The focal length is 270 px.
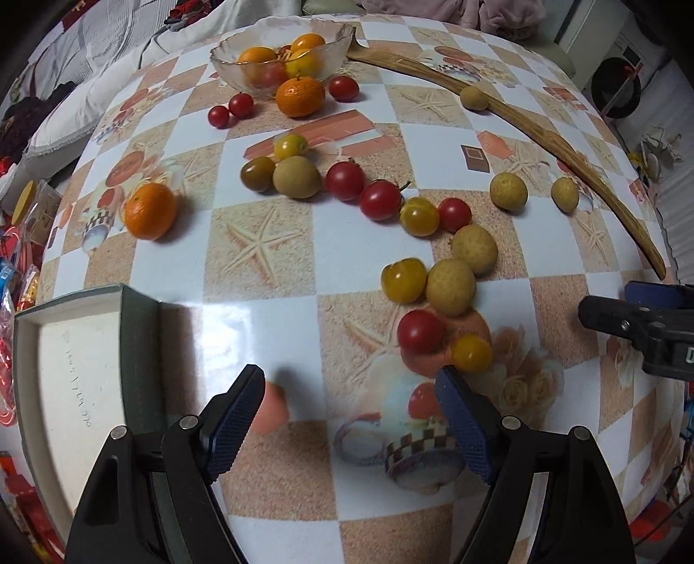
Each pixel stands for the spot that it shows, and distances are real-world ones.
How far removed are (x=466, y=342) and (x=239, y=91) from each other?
27.8cm

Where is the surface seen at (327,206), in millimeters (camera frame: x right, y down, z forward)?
(-13, -53, 152)

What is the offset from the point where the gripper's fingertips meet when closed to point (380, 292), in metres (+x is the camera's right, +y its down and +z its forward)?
(0.016, -0.037, 0.010)

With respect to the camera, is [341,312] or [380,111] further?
[380,111]

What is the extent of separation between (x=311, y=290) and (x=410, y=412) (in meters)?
0.08

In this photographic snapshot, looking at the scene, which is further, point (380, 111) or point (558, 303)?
point (380, 111)

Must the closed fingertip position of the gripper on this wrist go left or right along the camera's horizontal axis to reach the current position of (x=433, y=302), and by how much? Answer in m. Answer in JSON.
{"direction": "right", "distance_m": 0.041}

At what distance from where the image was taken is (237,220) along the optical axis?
0.15 meters

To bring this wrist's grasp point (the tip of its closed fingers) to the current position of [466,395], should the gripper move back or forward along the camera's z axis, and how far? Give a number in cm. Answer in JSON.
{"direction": "back", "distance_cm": 4.2}

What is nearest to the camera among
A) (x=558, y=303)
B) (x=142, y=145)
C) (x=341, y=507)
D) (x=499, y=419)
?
(x=499, y=419)

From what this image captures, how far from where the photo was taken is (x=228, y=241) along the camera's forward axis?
5.75 inches

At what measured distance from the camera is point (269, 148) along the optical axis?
0.16 metres

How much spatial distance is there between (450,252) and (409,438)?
4.15 inches

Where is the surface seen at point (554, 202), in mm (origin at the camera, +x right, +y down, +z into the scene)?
(166, -75, 160)

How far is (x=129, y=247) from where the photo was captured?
0.14 meters

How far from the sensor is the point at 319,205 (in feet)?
0.50

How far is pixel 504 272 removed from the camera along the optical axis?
14.5 cm

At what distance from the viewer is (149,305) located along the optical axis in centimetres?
12.4

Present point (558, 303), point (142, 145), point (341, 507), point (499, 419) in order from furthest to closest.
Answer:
point (142, 145), point (558, 303), point (341, 507), point (499, 419)

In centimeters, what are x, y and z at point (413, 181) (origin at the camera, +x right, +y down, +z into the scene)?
(4.1, -7.4, 15.8)

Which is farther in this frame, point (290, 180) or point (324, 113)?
point (324, 113)

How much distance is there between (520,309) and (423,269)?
7.2cm

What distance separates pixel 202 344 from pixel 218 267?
0.149 ft

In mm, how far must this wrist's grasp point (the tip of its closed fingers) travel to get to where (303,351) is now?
24

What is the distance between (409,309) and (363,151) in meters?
0.11

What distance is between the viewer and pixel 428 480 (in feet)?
0.38

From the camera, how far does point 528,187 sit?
0.16 meters
